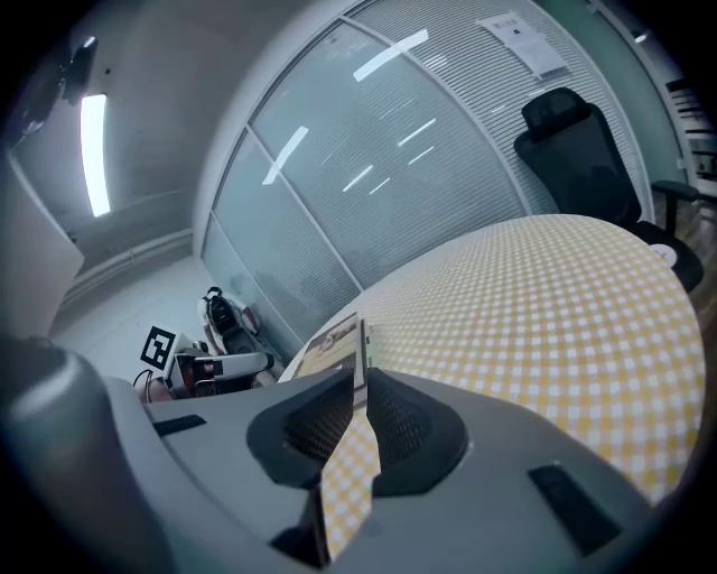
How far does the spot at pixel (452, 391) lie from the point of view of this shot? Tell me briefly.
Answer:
6.5 cm.
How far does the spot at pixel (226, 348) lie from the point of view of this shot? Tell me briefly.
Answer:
150.1 cm.
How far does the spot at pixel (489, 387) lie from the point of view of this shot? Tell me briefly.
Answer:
14.0 cm.
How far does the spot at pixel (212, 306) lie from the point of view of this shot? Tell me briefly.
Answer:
150.9 cm.
